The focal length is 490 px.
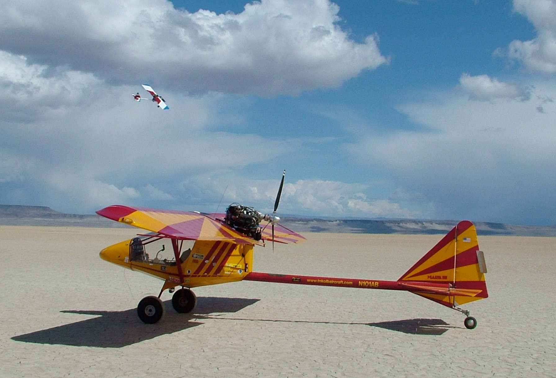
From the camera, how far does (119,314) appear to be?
45.2ft

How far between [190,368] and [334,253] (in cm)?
2925

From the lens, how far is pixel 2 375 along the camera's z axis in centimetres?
866

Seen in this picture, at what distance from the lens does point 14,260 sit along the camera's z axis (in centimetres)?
2720

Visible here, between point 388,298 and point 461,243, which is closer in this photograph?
point 461,243

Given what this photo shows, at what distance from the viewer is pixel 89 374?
877 cm

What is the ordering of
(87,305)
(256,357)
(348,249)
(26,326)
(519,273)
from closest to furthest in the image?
(256,357), (26,326), (87,305), (519,273), (348,249)

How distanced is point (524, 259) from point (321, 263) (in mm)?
15568

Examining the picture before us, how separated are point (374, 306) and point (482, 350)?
4.85 metres

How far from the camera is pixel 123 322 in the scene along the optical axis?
42.4 ft

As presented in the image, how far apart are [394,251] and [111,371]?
35291 millimetres

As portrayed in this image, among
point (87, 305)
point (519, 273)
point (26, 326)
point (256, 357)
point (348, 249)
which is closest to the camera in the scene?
point (256, 357)

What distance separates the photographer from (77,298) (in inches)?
627

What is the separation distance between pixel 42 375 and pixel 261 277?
6.34m

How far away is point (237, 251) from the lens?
45.2 feet

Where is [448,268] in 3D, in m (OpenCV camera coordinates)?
(4.36, 2.04, 12.48)

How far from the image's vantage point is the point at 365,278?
21984mm

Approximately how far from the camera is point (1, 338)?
10961 mm

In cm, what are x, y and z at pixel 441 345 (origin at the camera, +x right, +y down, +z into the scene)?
(366, 351, 1090)

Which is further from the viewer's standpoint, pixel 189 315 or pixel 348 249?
pixel 348 249

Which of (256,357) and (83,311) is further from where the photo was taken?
(83,311)

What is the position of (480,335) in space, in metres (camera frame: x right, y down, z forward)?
(4.92, 3.55, 11.82)

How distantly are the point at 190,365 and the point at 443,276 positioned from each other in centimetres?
681
